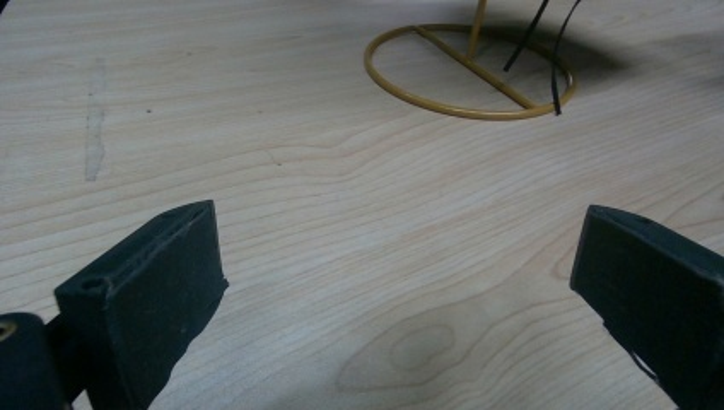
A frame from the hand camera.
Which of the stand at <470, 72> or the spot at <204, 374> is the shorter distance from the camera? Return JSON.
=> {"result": "spot at <204, 374>"}
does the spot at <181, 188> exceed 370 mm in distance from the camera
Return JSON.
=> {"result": false}
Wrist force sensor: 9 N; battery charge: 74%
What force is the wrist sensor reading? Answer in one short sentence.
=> The wrist force sensor reads 9 N.
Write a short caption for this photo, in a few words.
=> Open gripper above a wood-grain surface
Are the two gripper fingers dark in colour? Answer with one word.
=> Yes
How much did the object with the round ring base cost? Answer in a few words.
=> Can't tell from the photo.
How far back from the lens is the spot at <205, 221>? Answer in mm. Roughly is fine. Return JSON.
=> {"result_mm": 79}
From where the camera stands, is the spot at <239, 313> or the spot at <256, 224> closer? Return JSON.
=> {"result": "spot at <239, 313>"}
